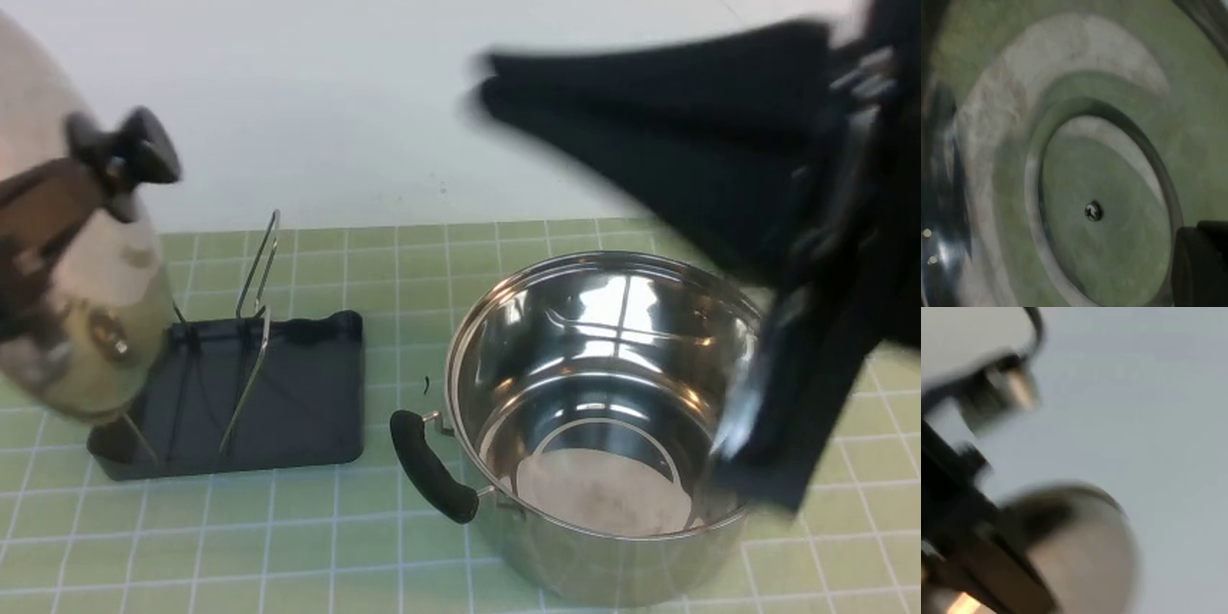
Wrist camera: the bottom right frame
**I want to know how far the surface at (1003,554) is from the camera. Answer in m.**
0.290 metres.

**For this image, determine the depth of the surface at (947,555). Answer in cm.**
27.5 centimetres.

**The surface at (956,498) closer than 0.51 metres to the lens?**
Yes.

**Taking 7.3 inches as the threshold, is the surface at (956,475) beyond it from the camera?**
Yes.

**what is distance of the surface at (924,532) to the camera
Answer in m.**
0.267 metres.

